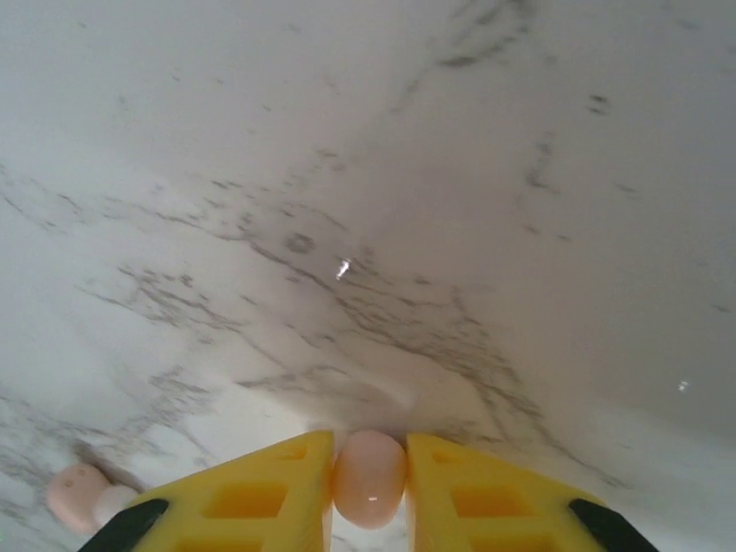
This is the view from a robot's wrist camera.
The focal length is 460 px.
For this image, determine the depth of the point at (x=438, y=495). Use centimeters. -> 6.5 cm
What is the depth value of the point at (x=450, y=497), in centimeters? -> 6.5 cm
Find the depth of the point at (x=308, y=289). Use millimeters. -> 85 mm
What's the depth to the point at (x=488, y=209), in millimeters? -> 67 mm
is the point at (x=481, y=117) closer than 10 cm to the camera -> yes
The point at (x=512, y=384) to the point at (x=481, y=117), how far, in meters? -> 0.045 m
